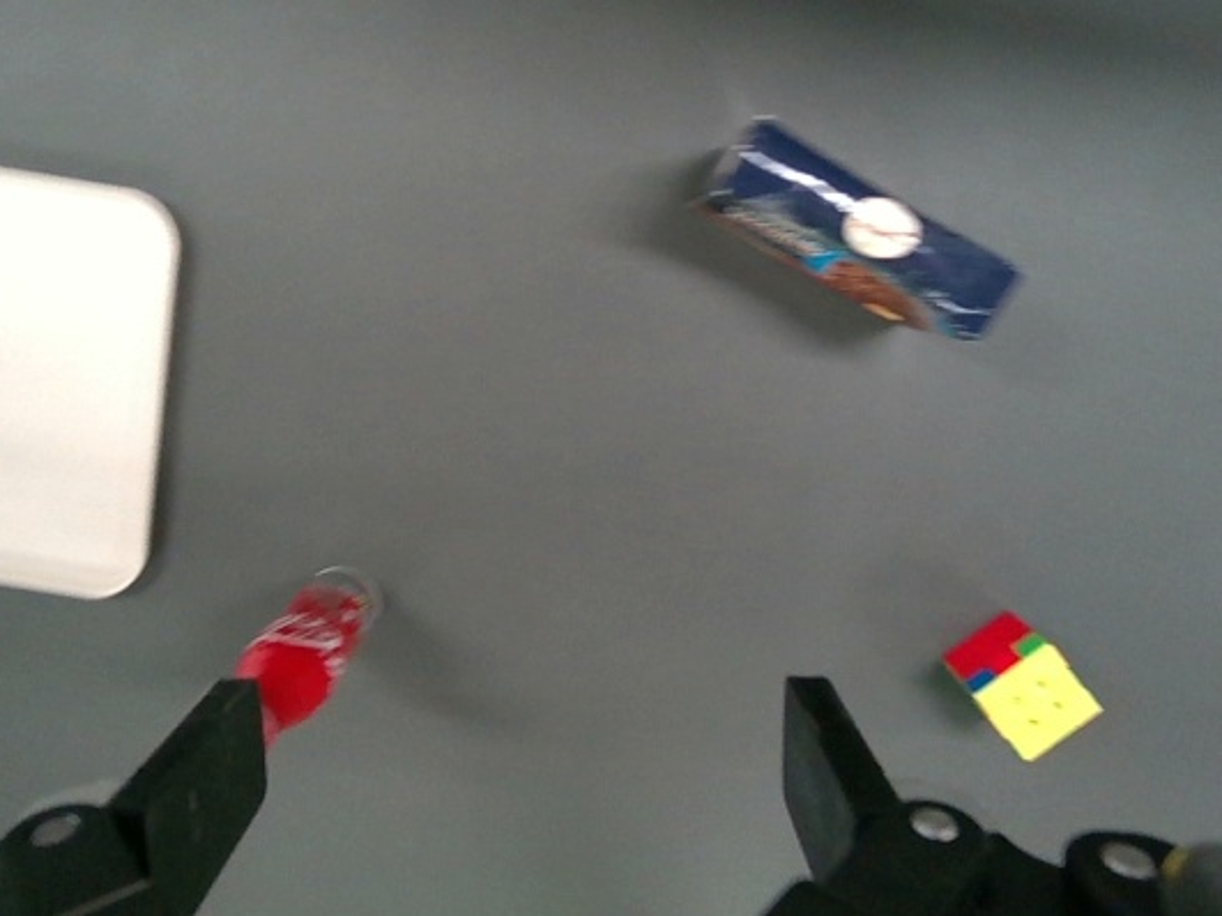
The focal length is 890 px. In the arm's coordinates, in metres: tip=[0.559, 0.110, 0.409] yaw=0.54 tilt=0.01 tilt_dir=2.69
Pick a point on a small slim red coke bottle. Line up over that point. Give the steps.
Small slim red coke bottle: at (295, 663)
Going straight down, the gripper lands at: (563, 395)
Error right in the picture ~ -0.142 m
Error up in the picture ~ -0.127 m
Picture right, in the arm's axes = (cos(yaw), sin(yaw)) = (cos(0.54), sin(0.54)) = (0.858, 0.514)
Picture up, in the arm's axes = (-sin(yaw), cos(yaw)) = (-0.514, 0.858)
Move = error right * picture right + error up * picture up = -0.142 * (0.858, 0.514) + (-0.127) * (-0.514, 0.858) = (-0.057, -0.182) m
Target = tip + move = (0.559, 0.110) + (-0.057, -0.182) = (0.502, -0.072) m
Length of the move = sqrt((-0.057)**2 + (-0.182)**2) = 0.191 m
Lined up already (within 0.02 m)? 0.191 >= 0.02, so no
